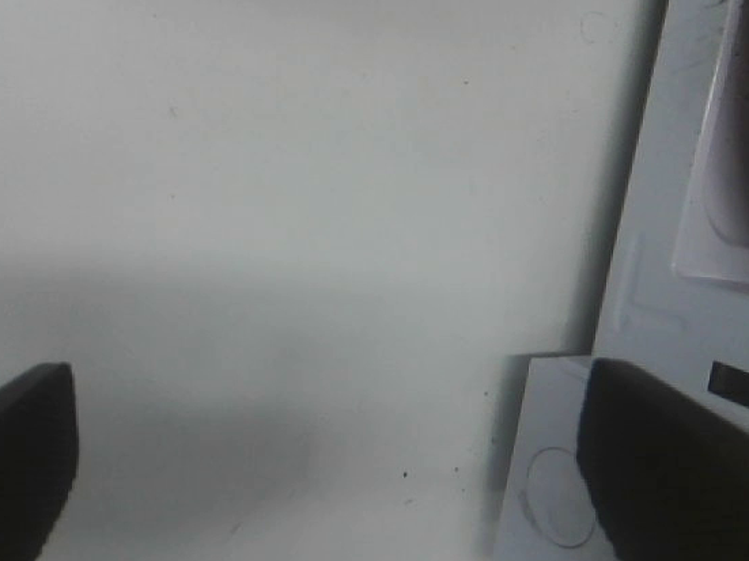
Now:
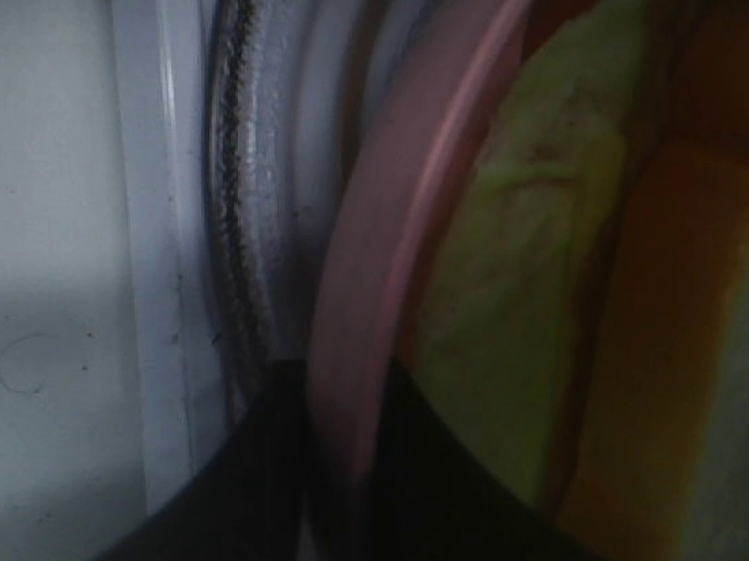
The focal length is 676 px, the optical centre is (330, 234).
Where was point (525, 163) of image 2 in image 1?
out of view
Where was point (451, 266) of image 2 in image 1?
out of view
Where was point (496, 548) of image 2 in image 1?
on the gripper
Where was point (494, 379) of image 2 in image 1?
out of view
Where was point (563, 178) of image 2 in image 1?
out of view
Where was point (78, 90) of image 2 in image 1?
out of view
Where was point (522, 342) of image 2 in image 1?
out of view
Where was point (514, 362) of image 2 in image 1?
out of view
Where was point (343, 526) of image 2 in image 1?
out of view
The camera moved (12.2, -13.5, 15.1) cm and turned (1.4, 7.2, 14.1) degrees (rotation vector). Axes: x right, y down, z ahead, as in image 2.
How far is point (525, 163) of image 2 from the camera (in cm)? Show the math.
Match in image 1: out of view, so can't triangulate
Depth ≈ 11.9 cm
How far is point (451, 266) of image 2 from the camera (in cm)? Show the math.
Match in image 1: out of view, so can't triangulate
Depth ≈ 11.8 cm
